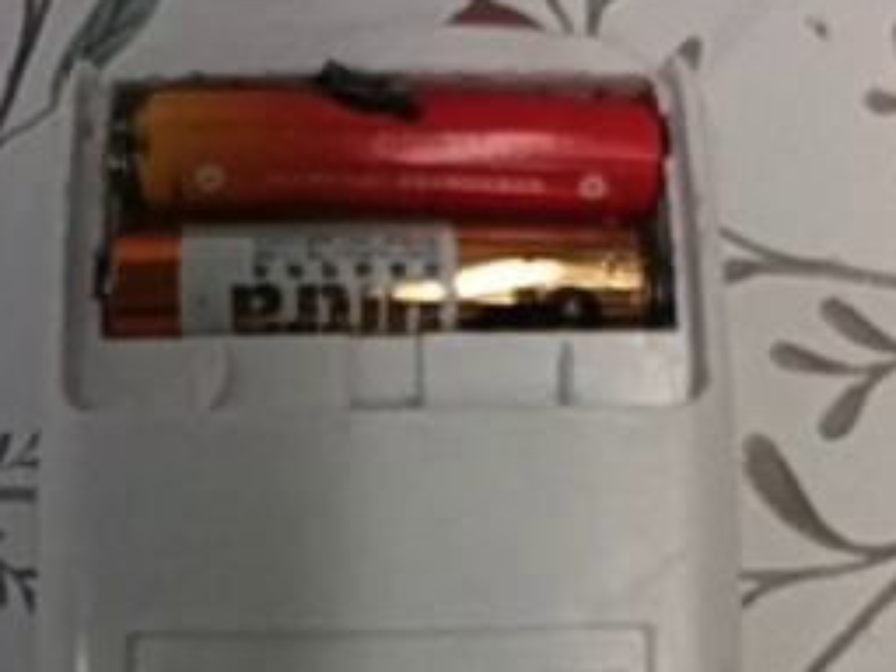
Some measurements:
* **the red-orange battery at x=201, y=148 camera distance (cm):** 9.2
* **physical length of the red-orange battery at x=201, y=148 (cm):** 4.4
